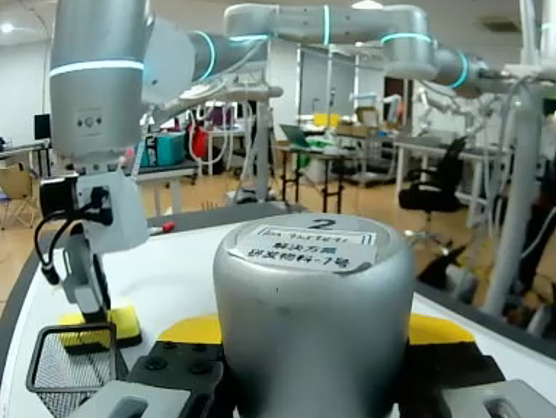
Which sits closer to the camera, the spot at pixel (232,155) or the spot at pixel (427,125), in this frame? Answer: It's the spot at pixel (427,125).
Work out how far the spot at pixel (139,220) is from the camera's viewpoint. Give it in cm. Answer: Close to 28.7cm.
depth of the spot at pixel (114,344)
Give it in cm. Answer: Looks like 20.1cm.
